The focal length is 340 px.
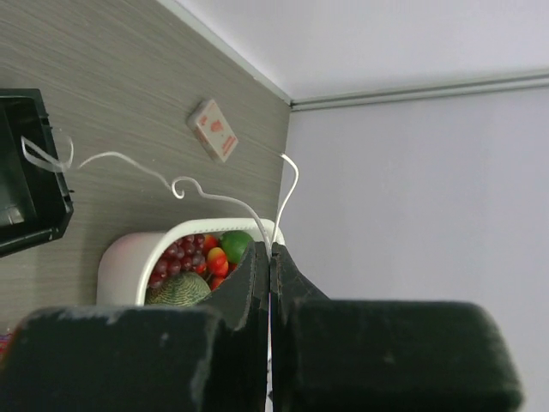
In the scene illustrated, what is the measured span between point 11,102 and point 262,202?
57.9 centimetres

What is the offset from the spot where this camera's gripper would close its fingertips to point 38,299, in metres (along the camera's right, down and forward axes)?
(-0.312, 0.104, 0.293)

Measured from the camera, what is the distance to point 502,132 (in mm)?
718

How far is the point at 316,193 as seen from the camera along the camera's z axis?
3.069 ft

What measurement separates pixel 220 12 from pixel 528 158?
68.2 centimetres

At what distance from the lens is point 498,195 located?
705 millimetres

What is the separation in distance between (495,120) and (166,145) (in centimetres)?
69.2

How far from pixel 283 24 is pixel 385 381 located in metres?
0.72

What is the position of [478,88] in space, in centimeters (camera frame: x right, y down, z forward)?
(45.2, -26.5, 74.2)

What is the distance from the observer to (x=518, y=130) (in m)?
0.70

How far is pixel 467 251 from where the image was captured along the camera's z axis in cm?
72.0

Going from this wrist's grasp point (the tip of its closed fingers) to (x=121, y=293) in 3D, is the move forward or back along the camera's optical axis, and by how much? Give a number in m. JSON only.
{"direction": "forward", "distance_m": 0.290}

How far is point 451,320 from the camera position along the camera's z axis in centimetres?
3.3

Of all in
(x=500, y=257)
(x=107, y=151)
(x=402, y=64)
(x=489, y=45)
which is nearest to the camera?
(x=107, y=151)

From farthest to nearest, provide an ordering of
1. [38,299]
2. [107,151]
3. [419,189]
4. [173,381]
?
[419,189], [107,151], [38,299], [173,381]

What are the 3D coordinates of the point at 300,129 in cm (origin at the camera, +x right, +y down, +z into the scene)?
(7.5, -23.2, 99.5)

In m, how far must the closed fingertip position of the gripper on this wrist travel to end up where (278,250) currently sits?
0.02

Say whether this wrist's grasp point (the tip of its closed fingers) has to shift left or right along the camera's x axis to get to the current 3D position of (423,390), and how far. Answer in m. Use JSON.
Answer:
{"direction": "right", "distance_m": 0.016}

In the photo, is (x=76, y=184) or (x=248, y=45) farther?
(x=248, y=45)

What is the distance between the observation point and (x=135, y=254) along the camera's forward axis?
17.29 inches

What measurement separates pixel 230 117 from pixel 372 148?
376 millimetres

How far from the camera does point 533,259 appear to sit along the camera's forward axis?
2.154 feet

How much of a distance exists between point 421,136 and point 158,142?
60.3 centimetres

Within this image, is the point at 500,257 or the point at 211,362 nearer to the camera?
the point at 211,362

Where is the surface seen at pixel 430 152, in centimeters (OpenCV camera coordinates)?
(36.7, -13.1, 79.4)

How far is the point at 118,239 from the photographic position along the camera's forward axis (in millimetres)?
512

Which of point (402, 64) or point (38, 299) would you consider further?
point (402, 64)
